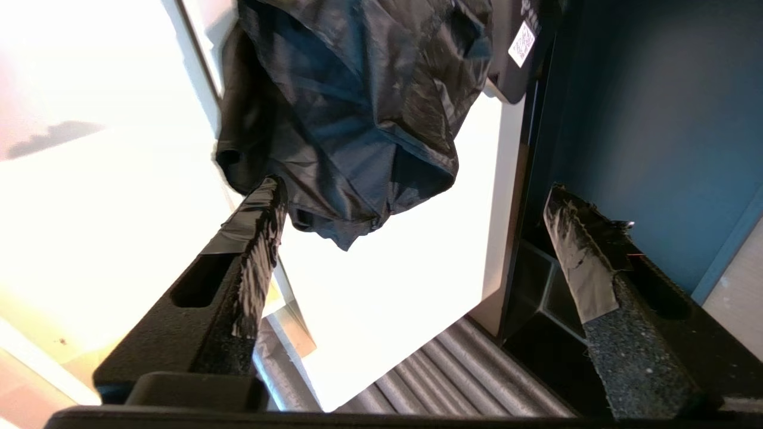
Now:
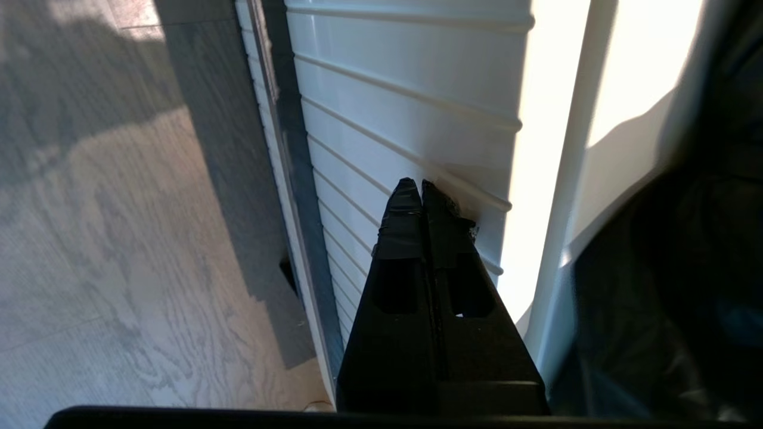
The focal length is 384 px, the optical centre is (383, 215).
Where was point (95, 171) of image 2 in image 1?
out of view
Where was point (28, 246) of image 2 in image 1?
out of view
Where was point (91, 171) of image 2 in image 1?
out of view
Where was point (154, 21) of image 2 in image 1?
out of view
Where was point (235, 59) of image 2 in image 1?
out of view
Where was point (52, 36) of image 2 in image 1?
out of view
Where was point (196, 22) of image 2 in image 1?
out of view
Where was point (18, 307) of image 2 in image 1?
out of view
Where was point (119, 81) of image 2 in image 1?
out of view
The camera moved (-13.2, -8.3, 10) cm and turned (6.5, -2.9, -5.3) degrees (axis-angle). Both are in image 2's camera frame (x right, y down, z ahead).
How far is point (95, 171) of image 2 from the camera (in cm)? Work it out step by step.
Match in image 1: out of view, so can't triangulate
Estimated depth ≈ 40.5 cm
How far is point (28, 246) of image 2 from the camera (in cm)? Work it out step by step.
Match in image 1: out of view, so can't triangulate
Estimated depth ≈ 40.1 cm
